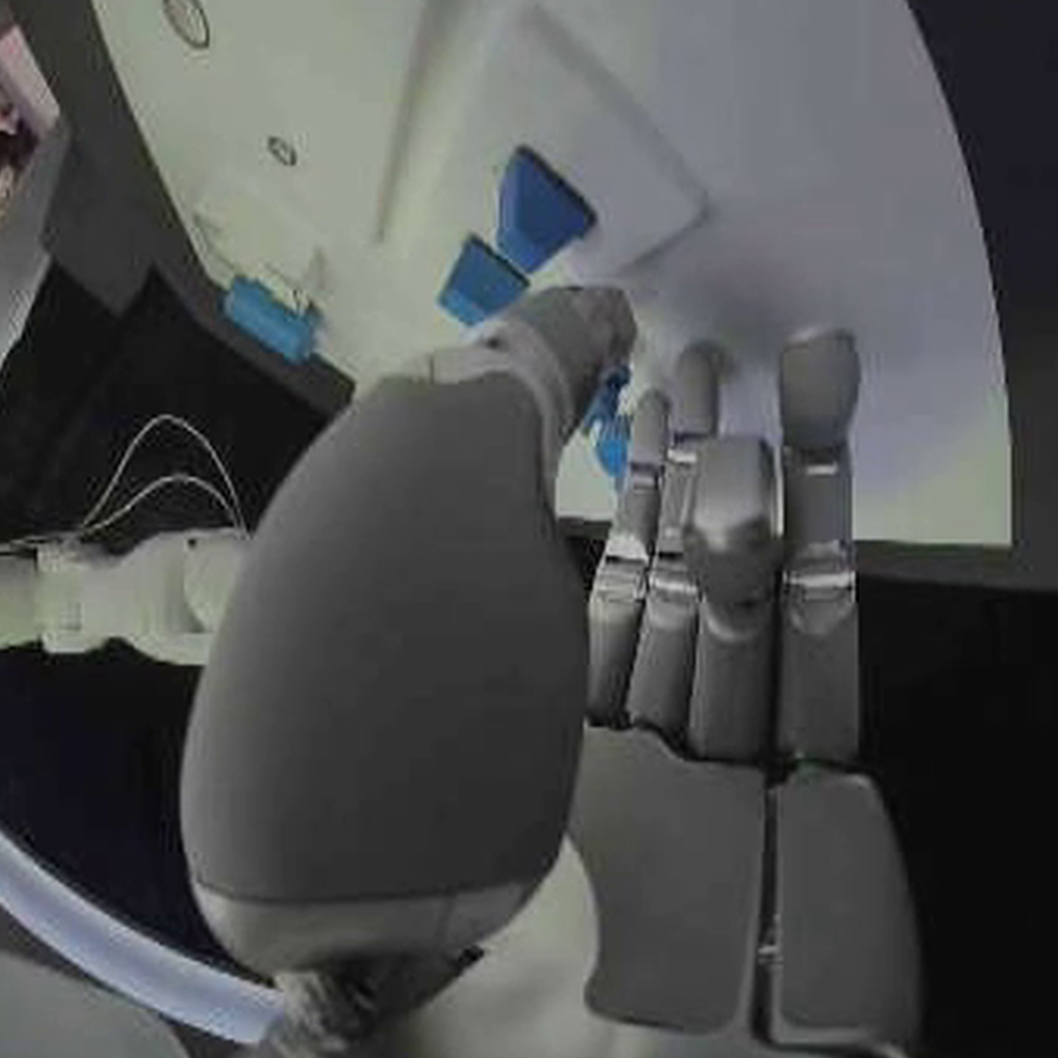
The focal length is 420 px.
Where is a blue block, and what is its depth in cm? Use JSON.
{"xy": [541, 213], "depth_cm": 8.8}
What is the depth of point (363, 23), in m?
0.069
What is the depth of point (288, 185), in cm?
13.3
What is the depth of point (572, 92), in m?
0.072
